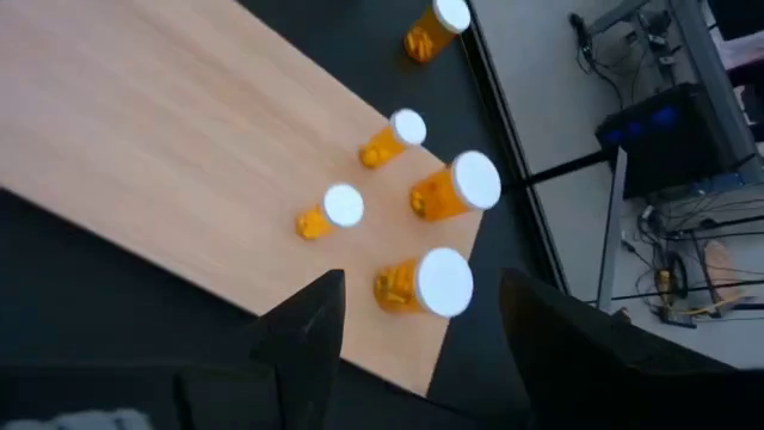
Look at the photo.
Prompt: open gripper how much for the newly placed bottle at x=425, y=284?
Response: Roughly 3.5 centimetres

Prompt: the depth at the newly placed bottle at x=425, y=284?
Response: Roughly 24.4 centimetres

